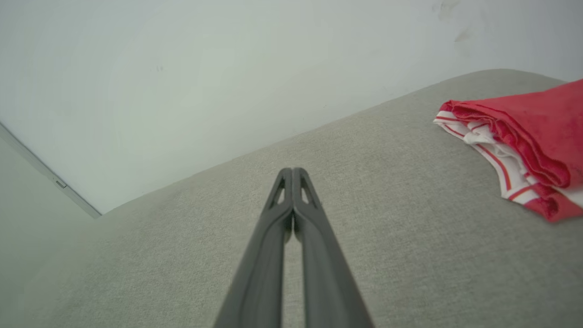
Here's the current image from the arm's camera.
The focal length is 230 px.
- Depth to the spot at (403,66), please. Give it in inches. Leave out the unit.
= 22.4
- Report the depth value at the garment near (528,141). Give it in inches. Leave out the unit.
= 7.0
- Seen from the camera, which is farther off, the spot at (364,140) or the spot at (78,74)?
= spot at (78,74)
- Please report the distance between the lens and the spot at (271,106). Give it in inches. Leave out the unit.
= 25.6
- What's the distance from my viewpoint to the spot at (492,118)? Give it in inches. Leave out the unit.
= 8.5
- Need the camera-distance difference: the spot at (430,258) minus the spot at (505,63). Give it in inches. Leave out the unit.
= -14.2
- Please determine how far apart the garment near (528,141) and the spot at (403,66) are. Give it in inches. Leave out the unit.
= 18.2
